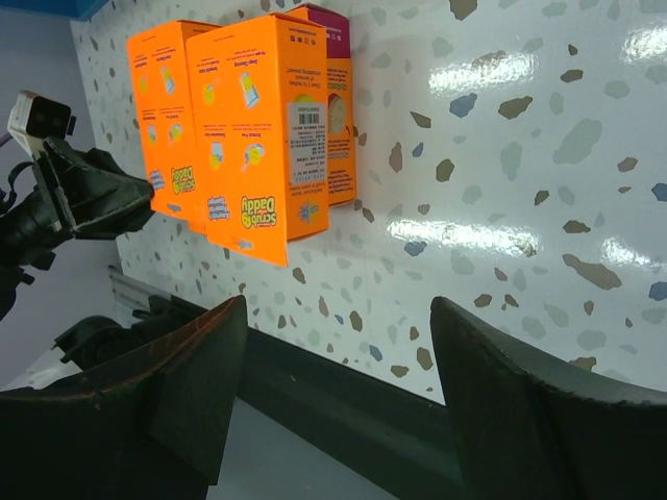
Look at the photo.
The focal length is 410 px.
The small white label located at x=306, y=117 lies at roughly 25.4 cm from the camera.
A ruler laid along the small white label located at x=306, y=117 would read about 4.9 cm.
